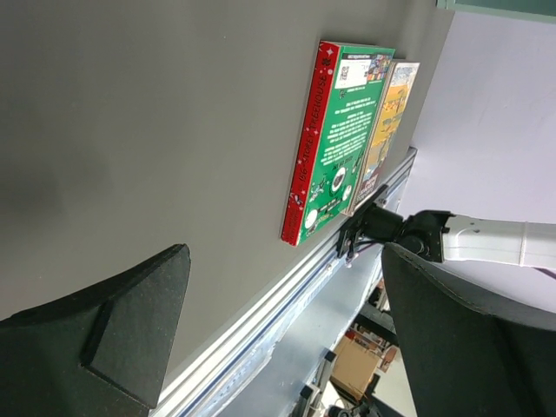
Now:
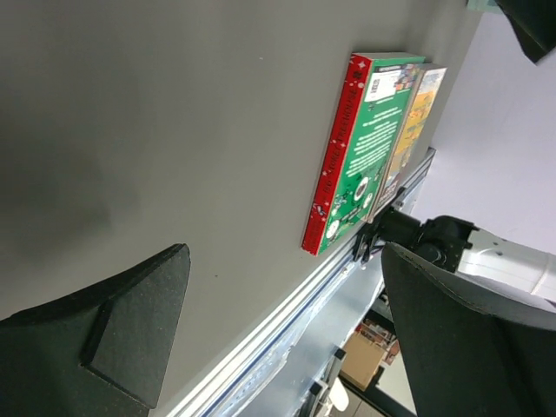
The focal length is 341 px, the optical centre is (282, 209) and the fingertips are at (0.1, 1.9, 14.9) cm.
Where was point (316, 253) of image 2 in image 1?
[296, 243]
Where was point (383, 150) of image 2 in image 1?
[359, 141]
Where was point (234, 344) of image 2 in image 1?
[214, 338]
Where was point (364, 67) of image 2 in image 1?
[332, 54]
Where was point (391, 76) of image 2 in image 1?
[361, 65]
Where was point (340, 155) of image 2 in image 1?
[313, 143]
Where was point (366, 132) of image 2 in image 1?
[339, 120]
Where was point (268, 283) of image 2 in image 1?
[247, 273]
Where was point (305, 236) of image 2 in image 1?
[284, 227]
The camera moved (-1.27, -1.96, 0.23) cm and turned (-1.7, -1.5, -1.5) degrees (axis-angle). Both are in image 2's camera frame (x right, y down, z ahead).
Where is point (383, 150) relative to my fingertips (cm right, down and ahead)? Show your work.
In image 1: (359, 141)
Lens distortion: small
Corrected for the turn = (359, 141) rotated by (1.7, 1.5, 1.5) degrees = (371, 132)
Shift in y = 132 - 150 = -18 px
Pixels from centre = 132 - 209 = -77 px
Depth = (focal length * move down - pixels from centre * move ahead) / shift = (341 * (-1.96) - (-77) * 0.23) / (-18) = (-668.36 - (-17.71)) / (-18) = -650.65 / (-18) = 36.1 cm
Right of the camera = (x - centre x) * depth / focal length = (383 - 282) * 36.1 / 341 = 10.7 cm
Down from the camera = (y - centre y) * depth / focal length = (150 - 209) * 36.1 / 341 = -6.2 cm
Offset = (right, down, depth) - fingertips = (10.7, -6.2, 36.1) - (0.1, 1.9, 14.9) = (10.6, -8.1, 21.2) cm
Is that point where the fingertips would close? no
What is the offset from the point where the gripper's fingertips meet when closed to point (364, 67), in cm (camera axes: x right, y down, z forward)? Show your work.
In image 1: (332, 54)
Lens distortion: small
Corrected for the turn = (332, 54) rotated by (1.7, 1.5, 1.5) degrees = (346, 42)
Shift in y = 42 - 67 = -25 px
Pixels from centre = 42 - 209 = -167 px
Depth = (focal length * move down - pixels from centre * move ahead) / shift = (341 * (-1.96) - (-167) * 0.23) / (-25) = (-668.36 - (-38.41)) / (-25) = -629.95 / (-25) = 25.2 cm
Right of the camera = (x - centre x) * depth / focal length = (364 - 282) * 25.2 / 341 = 6.1 cm
Down from the camera = (y - centre y) * depth / focal length = (67 - 209) * 25.2 / 341 = -10.5 cm
Offset = (right, down, depth) - fingertips = (6.1, -10.5, 25.2) - (0.1, 1.9, 14.9) = (6.0, -12.4, 10.3) cm
Is that point where the fingertips would close? no
